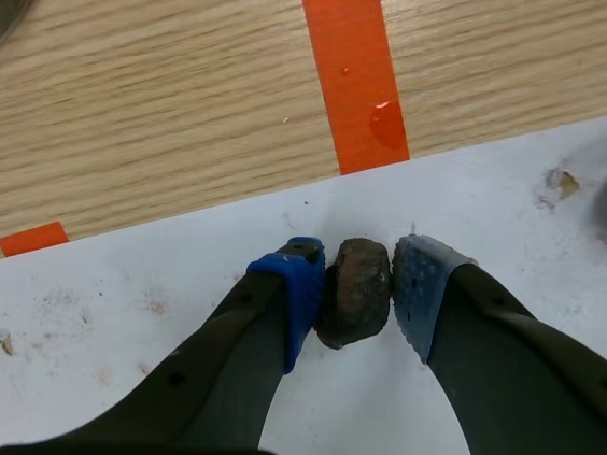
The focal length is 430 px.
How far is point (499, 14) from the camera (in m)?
0.111
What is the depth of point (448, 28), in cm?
11.1
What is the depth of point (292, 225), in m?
0.122
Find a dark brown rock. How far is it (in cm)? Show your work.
Pixel: (354, 312)
Endpoints: (325, 288), (388, 301)
Apparent size = sqrt((388 - 325)^2 + (301 - 288)^2) = 64 px
Physical size: about 2.1 cm
Depth = focal length * physical size / apparent size = 430 * 2.1 / 64 = 14.1 cm
